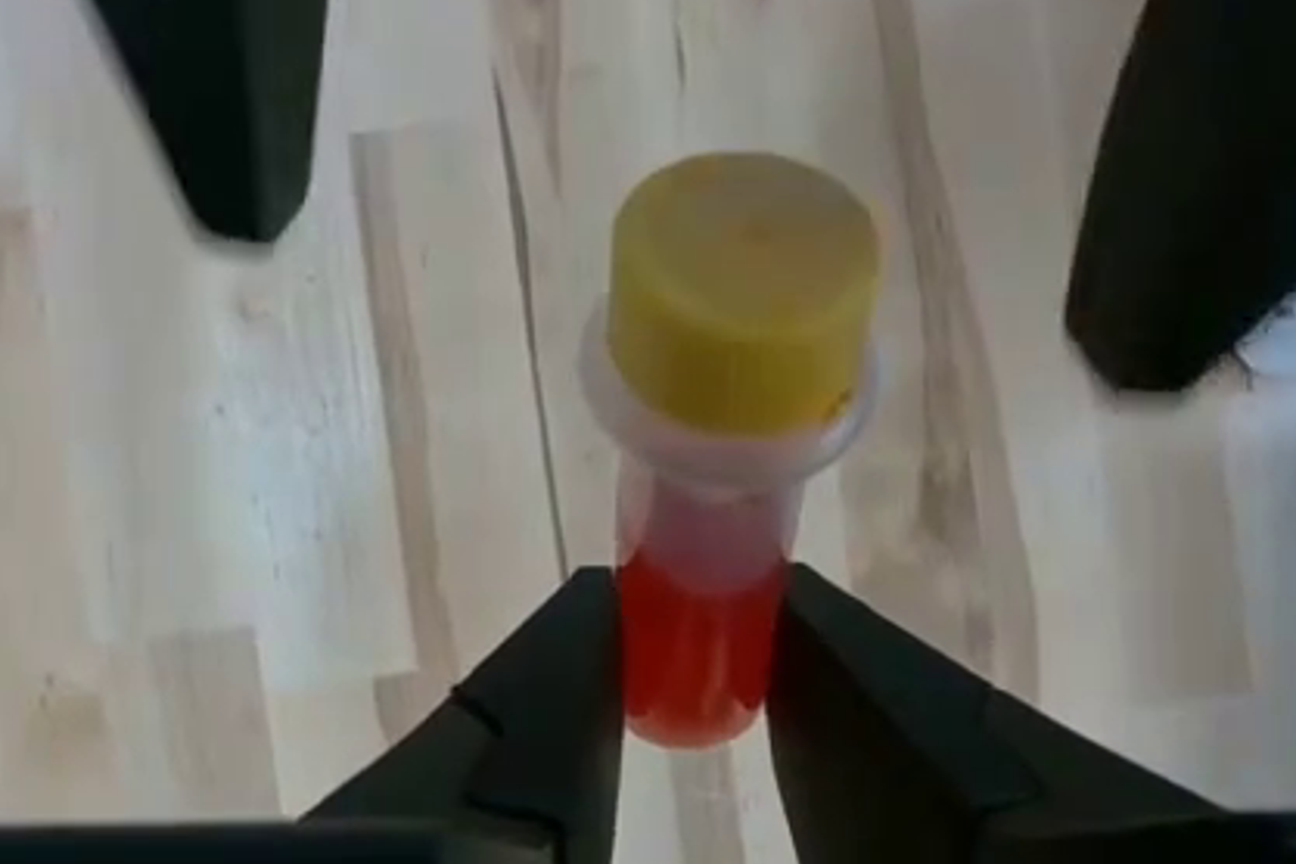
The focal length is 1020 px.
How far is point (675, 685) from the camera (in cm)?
9.6
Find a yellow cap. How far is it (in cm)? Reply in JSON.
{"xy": [741, 287], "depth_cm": 5.7}
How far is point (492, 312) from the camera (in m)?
0.294
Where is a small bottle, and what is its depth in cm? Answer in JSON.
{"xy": [728, 362], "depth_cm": 5.8}
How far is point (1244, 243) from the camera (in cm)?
5.5
